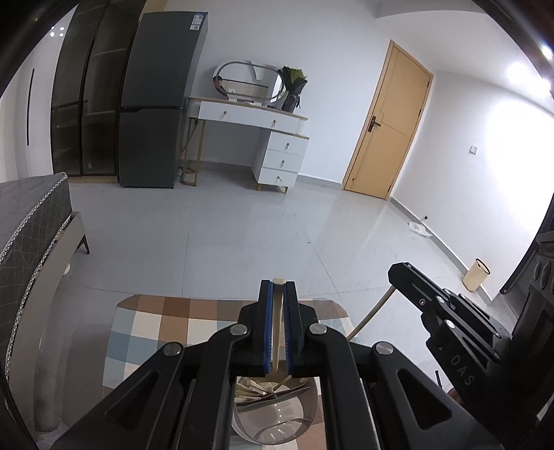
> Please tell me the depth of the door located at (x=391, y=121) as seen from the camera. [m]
Around 2.127m.
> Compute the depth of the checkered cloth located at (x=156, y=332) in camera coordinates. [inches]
That's 14.0in.
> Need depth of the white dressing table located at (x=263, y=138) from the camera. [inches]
It's about 66.8in away.
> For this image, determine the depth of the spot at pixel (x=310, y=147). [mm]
Maybe 2157mm.
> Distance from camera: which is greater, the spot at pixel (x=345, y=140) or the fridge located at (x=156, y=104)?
The spot at pixel (x=345, y=140) is farther.
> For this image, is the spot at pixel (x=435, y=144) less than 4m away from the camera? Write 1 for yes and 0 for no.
1
